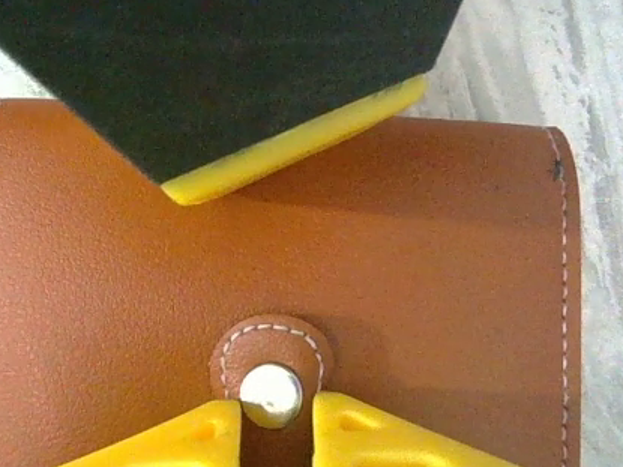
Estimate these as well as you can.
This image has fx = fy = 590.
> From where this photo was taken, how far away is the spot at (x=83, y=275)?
~9.2 cm
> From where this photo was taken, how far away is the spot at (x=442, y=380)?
~9.8 cm
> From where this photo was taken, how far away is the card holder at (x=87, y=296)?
~9.2 cm
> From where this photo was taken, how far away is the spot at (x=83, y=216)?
~9.3 cm
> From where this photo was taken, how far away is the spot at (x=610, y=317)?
~12.7 cm
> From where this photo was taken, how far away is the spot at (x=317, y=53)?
~6.0 cm
